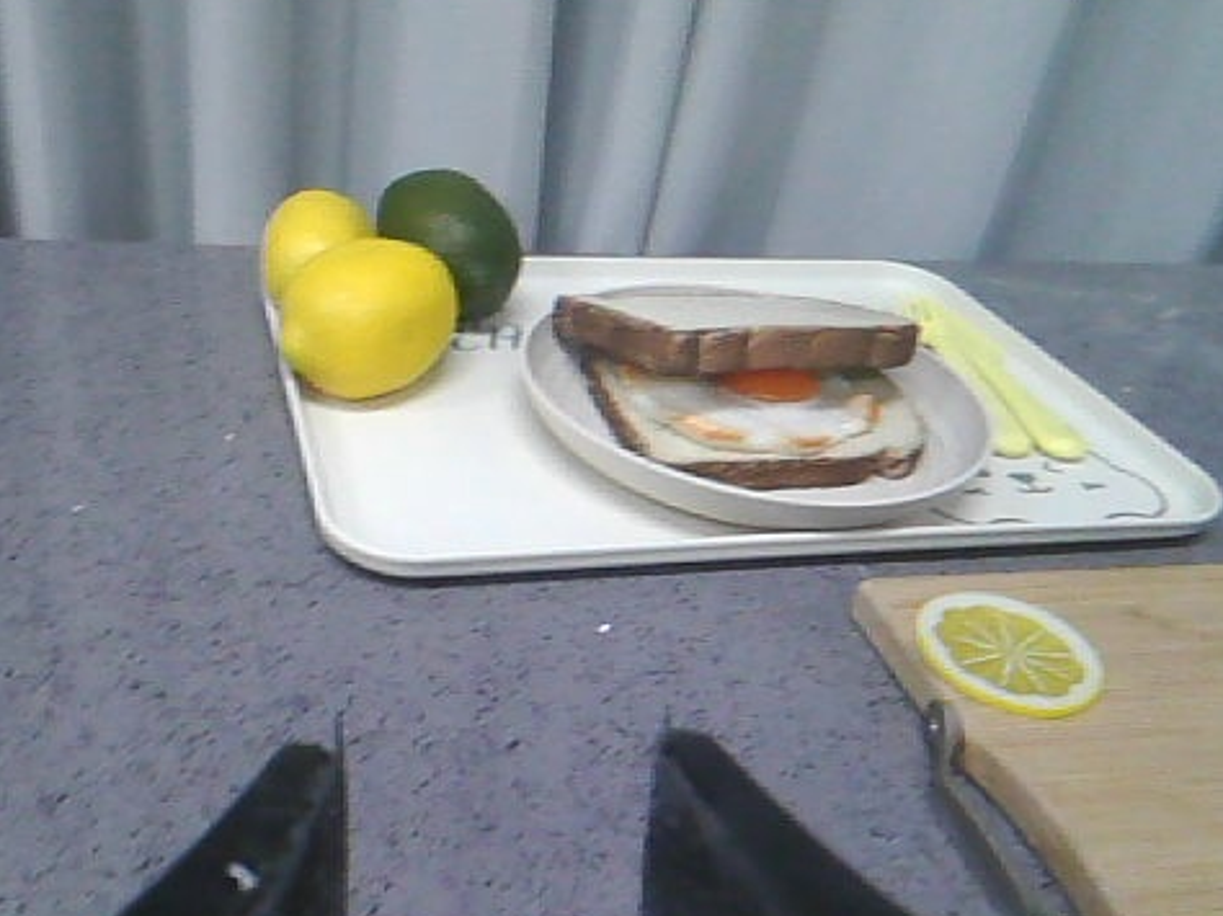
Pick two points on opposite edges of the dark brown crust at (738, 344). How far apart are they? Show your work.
Physical size ≈ 15.2 cm
Opposite edges: (554, 331), (912, 357)
Size in pixels = sqrt((912 - 554)^2 + (357 - 331)^2) = 359 px
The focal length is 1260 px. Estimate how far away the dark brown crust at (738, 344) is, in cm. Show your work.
Distance from the camera = focal length * physical size / size in pixels = 1260 * 15.2 / 359 = 53.3 cm
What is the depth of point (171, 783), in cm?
35.0
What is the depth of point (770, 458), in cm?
50.0
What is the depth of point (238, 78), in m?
0.63
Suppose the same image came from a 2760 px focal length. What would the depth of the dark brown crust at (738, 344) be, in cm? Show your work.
Distance from the camera = focal length * physical size / size in pixels = 2760 * 15.2 / 359 = 116.9 cm
